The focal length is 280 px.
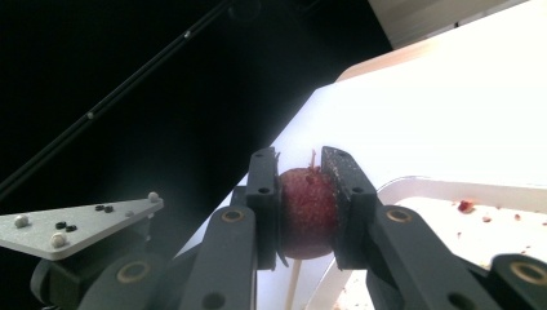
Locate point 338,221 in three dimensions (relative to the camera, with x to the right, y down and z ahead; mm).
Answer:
(19, 20, 84)

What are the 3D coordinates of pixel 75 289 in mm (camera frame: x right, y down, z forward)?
(-92, 63, 129)

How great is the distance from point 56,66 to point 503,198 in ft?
4.230

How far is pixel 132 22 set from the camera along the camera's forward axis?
3.680 feet

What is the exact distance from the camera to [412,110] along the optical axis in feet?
1.073

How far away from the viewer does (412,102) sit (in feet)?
1.105

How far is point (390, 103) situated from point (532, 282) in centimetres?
34.6

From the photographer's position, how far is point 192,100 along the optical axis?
4.023ft

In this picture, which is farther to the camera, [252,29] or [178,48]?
[252,29]

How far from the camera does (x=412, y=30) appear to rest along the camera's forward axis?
1437mm

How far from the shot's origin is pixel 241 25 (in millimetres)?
1340

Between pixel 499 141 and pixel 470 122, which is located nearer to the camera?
pixel 499 141

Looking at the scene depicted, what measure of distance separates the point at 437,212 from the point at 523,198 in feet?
0.170

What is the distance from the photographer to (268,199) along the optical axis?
0.255 feet

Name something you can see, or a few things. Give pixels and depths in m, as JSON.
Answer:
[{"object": "fruit", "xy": [306, 213], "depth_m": 0.086}, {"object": "grey plate", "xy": [78, 226], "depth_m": 0.136}]

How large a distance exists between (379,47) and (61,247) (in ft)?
4.813

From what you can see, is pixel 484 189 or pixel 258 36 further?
pixel 258 36

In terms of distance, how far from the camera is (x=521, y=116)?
22.1 centimetres
